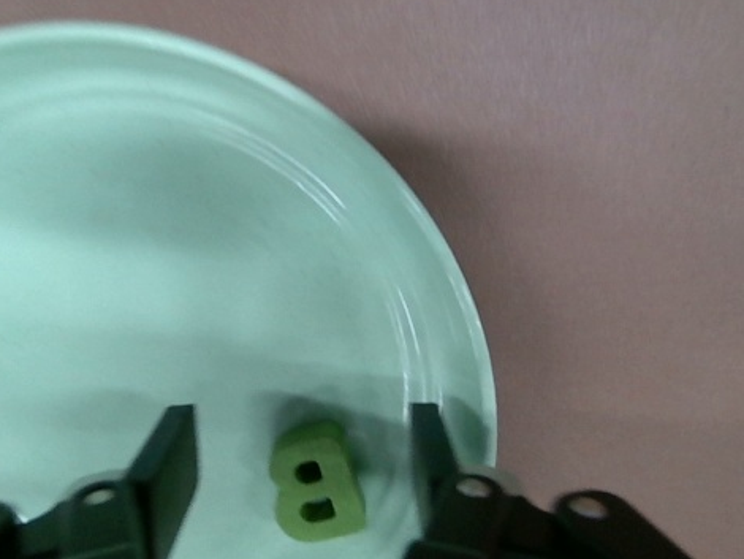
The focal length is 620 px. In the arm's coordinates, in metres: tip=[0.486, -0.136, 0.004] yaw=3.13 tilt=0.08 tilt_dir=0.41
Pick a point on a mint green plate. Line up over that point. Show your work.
Mint green plate: pixel (102, 224)
Going straight down, the gripper lands at: (304, 424)
Offset right in the picture ≈ -0.055 m
Offset up in the picture ≈ 0.055 m
Picture right, in the arm's axes = (cos(yaw), sin(yaw)) = (cos(3.13), sin(3.13)) = (-1.000, 0.012)
Picture up, in the arm's axes = (-sin(yaw), cos(yaw)) = (-0.012, -1.000)
Move = offset right × picture right + offset up × picture up = -0.055 × (-1.000, 0.012) + 0.055 × (-0.012, -1.000) = (0.054, -0.056) m
Goal = tip + move = (0.486, -0.136) + (0.054, -0.056) = (0.540, -0.192) m
Distance to move = √(0.054² + (-0.056)²) = 0.078 m
Lined up before moving (within 0.02 m)? 0.078 ≥ 0.02, so no
